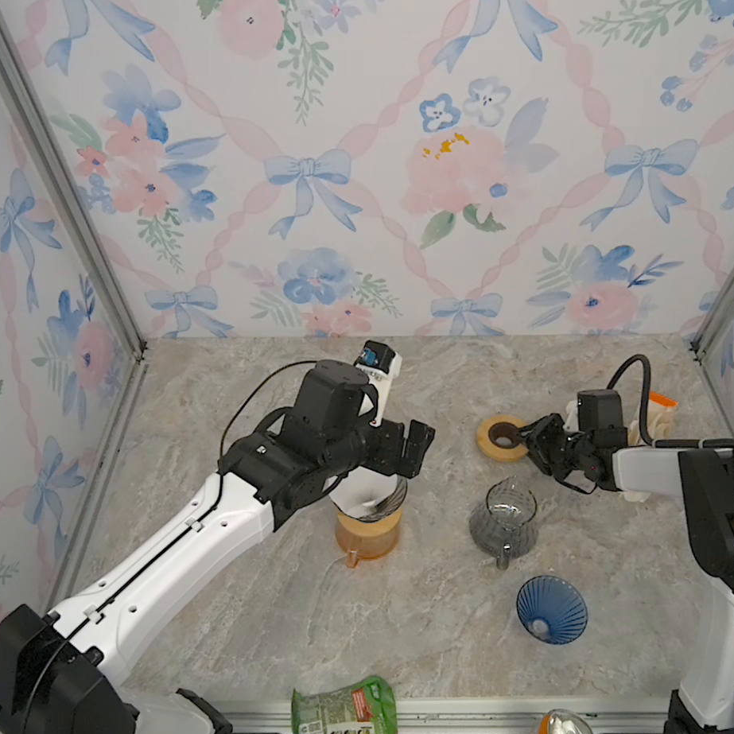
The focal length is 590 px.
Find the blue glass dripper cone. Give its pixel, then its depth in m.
(552, 611), 0.847 m
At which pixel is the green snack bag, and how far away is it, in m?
(349, 729), 0.751 m
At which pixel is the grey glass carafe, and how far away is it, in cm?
(505, 527), 88.1 cm
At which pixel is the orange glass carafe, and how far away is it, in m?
(358, 540), 0.879 m
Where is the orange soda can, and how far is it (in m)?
(561, 732), 0.684 m
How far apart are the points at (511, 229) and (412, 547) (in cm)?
58.4
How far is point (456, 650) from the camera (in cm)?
84.5
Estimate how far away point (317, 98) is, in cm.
89.7
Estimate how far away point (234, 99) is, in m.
0.896
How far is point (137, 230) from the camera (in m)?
1.058
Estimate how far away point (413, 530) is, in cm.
96.9
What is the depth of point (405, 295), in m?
1.178
